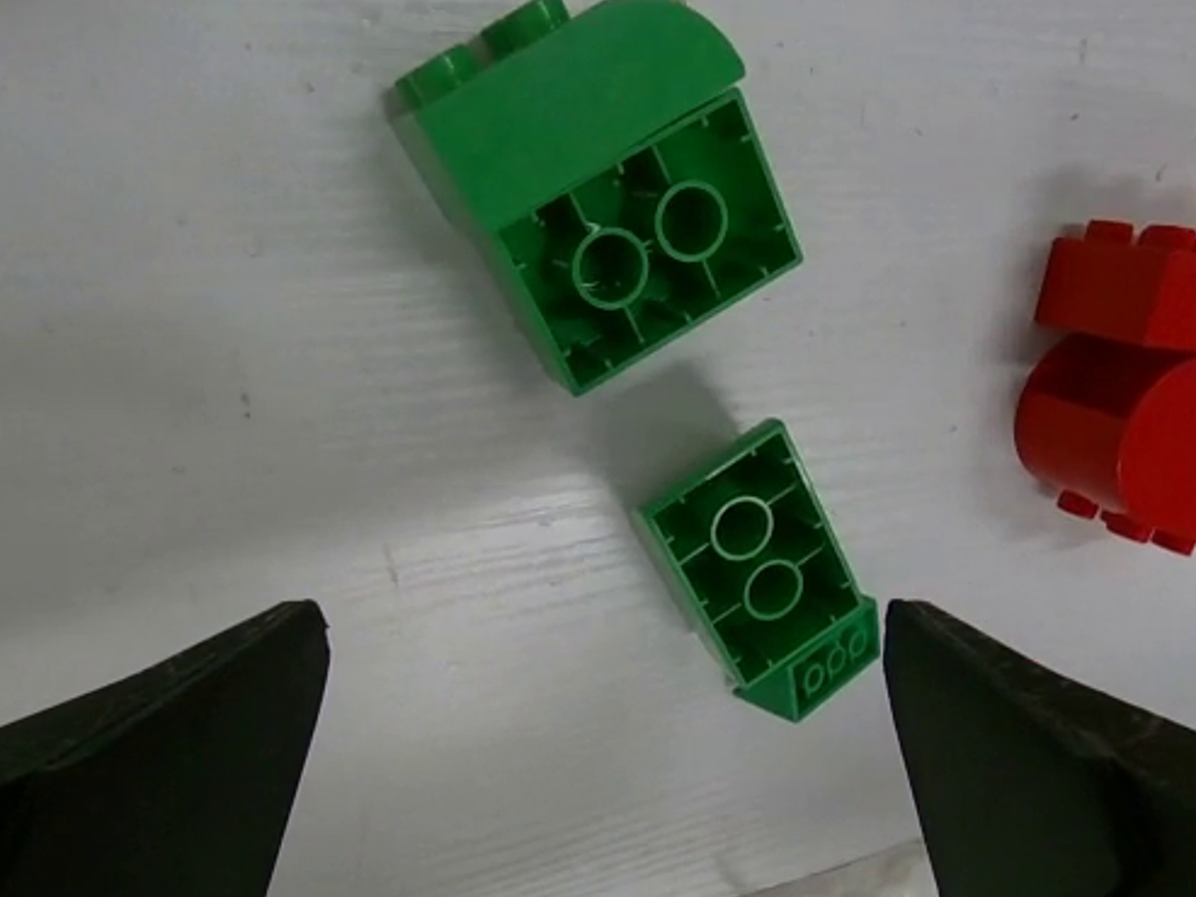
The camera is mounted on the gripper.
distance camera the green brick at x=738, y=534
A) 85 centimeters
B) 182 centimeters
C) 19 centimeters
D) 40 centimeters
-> C)
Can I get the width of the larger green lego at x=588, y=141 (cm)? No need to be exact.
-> 5 centimeters.
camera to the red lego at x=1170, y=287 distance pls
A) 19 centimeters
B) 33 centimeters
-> A)
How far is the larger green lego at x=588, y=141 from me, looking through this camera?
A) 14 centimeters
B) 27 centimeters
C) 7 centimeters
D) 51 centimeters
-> A)
